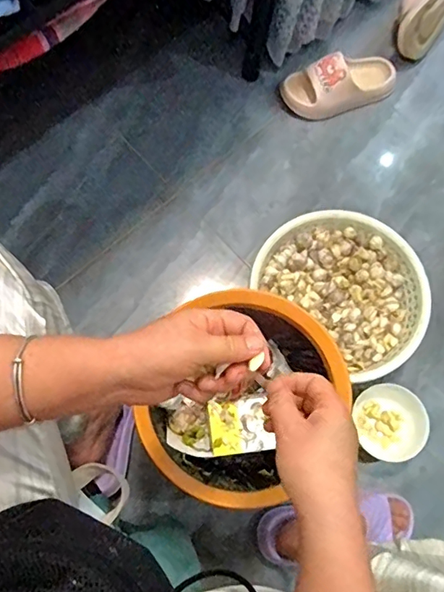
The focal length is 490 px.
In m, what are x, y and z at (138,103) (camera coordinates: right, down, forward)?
(-0.175, -0.398, 1.038)

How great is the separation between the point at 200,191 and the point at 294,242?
0.231m

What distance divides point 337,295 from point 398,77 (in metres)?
0.531

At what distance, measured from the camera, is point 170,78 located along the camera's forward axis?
3.469 feet

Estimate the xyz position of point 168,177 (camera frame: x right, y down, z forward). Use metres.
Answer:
(-0.107, -0.234, 0.988)

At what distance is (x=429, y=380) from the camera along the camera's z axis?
0.862 meters

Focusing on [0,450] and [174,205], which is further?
[174,205]

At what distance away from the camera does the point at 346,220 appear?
0.883 m

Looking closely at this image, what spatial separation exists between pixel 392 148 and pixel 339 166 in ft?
0.396

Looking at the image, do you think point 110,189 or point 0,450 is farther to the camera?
point 110,189

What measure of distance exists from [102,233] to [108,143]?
0.641 feet

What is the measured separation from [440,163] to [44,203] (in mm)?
795

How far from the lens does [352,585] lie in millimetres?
309

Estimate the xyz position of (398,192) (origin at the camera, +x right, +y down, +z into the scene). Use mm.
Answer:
(348, -203, 999)

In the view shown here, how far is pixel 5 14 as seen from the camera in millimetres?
550

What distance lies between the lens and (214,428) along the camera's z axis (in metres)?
0.664

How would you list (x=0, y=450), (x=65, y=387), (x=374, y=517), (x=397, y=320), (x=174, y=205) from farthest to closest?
(x=174, y=205)
(x=397, y=320)
(x=374, y=517)
(x=0, y=450)
(x=65, y=387)

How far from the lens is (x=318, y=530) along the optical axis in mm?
321

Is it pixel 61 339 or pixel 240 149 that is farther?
pixel 240 149

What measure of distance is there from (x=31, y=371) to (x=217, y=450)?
0.374 m

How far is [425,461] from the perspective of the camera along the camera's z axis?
81.7cm

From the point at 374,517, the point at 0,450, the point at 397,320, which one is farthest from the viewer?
the point at 397,320

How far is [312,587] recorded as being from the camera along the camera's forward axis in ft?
1.024
